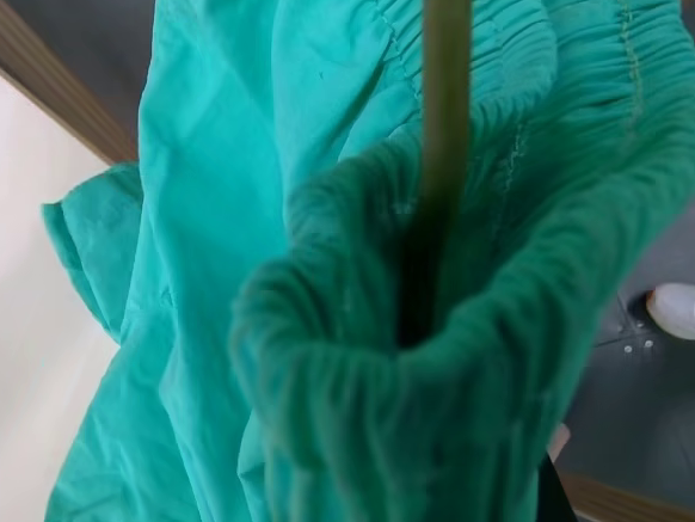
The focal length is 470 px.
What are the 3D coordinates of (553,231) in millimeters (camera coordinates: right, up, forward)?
(36, 5, 82)

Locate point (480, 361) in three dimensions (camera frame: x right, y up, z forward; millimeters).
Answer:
(20, -15, 69)

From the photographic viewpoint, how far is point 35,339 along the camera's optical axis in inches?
9.95

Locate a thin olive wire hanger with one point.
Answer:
[446,92]

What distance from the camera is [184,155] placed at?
154 millimetres

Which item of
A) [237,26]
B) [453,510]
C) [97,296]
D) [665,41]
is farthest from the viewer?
[97,296]

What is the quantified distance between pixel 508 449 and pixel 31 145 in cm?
33.6

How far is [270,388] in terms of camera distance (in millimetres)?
67

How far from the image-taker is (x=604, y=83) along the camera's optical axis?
0.094 metres

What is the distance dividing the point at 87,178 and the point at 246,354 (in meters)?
0.259

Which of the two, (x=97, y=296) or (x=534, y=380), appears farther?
(x=97, y=296)

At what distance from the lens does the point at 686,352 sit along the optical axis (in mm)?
902

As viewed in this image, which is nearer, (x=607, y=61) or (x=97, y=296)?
(x=607, y=61)

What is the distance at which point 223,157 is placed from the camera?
154mm

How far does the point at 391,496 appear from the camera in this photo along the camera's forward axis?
0.062 metres

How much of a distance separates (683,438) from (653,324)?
214 mm

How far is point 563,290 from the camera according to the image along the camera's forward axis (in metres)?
0.075
